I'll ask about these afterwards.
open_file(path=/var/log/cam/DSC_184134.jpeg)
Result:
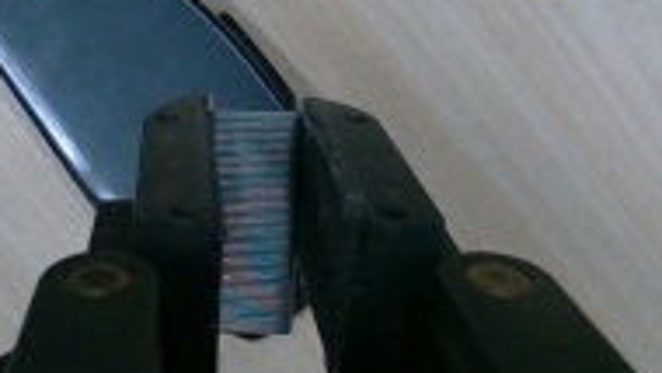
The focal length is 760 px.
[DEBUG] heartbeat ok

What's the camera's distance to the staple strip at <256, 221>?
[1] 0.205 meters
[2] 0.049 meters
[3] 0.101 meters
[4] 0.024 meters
3
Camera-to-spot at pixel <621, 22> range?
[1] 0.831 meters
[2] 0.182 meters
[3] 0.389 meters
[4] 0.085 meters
2
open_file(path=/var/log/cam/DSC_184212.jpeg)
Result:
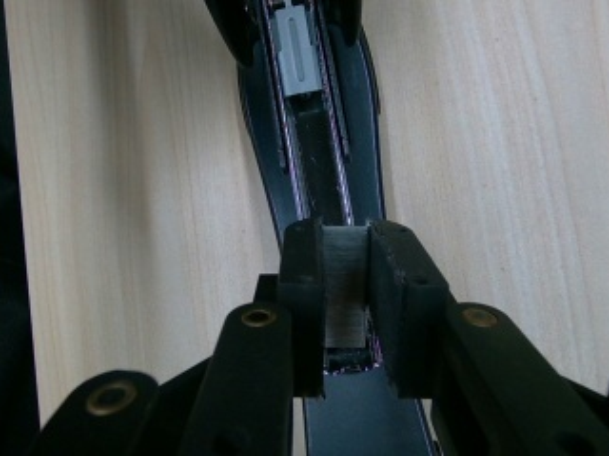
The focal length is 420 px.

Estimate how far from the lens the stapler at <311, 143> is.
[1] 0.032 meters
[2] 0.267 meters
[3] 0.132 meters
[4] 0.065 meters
3
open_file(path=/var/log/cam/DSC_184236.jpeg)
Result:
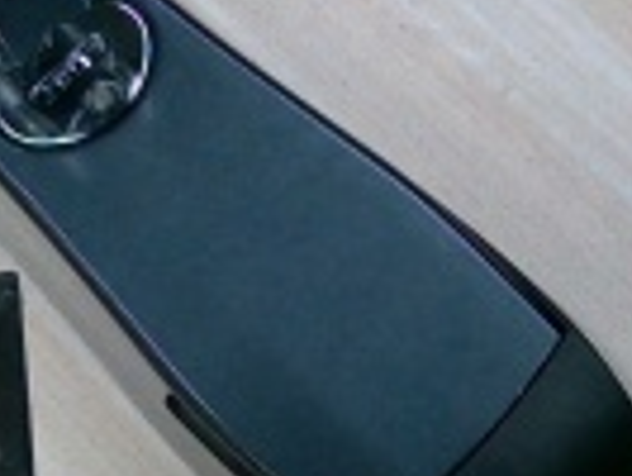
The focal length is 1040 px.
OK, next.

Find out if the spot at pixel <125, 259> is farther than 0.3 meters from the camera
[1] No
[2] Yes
1
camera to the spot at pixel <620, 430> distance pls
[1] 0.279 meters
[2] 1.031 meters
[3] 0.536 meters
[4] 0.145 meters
4
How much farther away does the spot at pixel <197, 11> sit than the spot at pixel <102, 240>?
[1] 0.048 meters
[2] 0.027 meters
2
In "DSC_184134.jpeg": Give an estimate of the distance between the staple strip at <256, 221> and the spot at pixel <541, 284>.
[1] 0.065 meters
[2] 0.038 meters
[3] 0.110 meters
2
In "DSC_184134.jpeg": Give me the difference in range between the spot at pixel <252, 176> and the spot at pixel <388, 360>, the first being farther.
0.020 meters
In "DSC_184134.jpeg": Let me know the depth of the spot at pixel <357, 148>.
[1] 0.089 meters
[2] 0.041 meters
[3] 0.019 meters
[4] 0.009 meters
1
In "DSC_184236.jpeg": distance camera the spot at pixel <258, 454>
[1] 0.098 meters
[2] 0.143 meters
2
